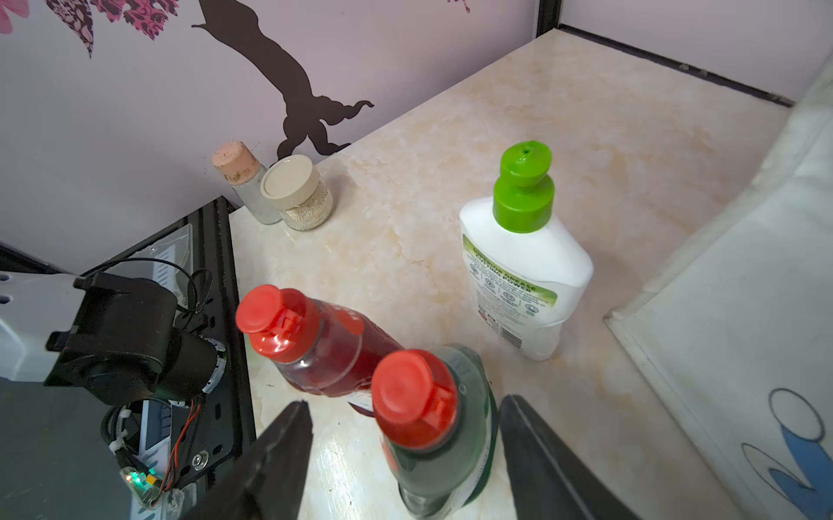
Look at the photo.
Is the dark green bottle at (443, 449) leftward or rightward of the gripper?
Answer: Right
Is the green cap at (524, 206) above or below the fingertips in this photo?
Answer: Above
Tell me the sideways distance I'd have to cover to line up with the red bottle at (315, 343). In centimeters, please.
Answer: Left 4.3cm
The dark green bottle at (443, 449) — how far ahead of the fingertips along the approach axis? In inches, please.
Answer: 0.2in
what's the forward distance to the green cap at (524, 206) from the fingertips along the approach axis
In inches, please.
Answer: 3.1in
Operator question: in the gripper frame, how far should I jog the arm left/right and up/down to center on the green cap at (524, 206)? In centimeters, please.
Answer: Right 5.9cm / up 4.0cm
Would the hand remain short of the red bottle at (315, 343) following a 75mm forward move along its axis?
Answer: No
